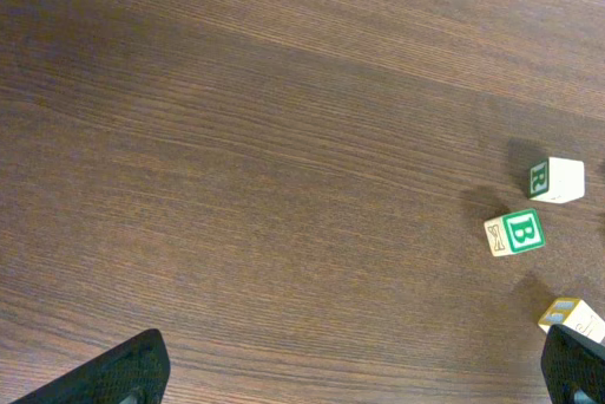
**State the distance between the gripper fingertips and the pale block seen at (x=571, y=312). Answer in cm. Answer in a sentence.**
The Euclidean distance from the gripper fingertips to the pale block seen at (x=571, y=312) is 25.6 cm.

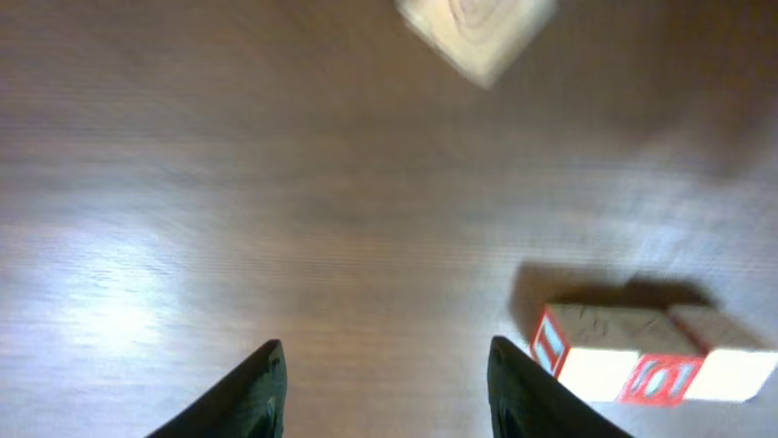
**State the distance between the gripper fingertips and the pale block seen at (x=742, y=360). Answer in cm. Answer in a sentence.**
The Euclidean distance from the gripper fingertips to the pale block seen at (x=742, y=360) is 17.3 cm.

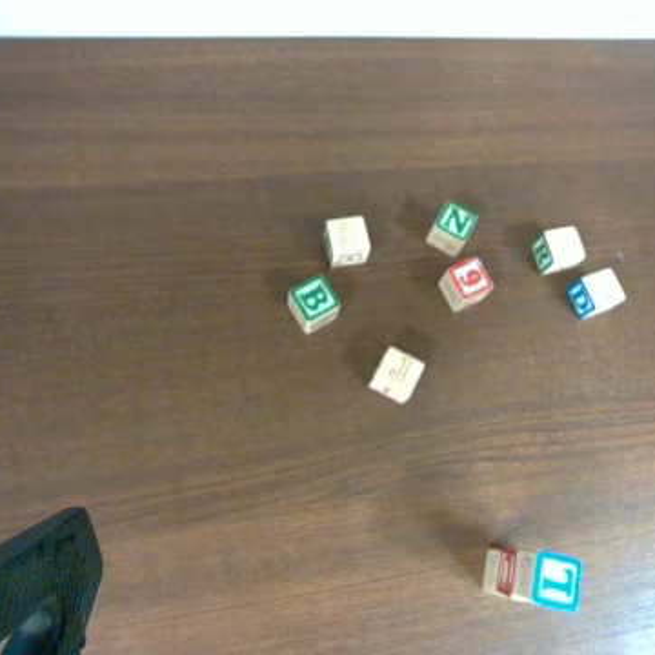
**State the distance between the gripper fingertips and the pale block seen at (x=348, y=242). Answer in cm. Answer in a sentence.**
The Euclidean distance from the gripper fingertips to the pale block seen at (x=348, y=242) is 39.0 cm.

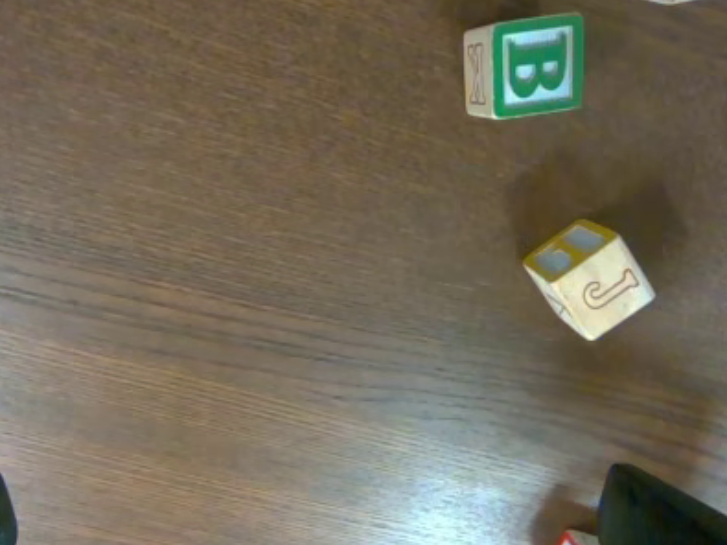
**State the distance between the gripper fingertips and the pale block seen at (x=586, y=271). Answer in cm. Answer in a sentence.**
The Euclidean distance from the gripper fingertips to the pale block seen at (x=586, y=271) is 16.4 cm.

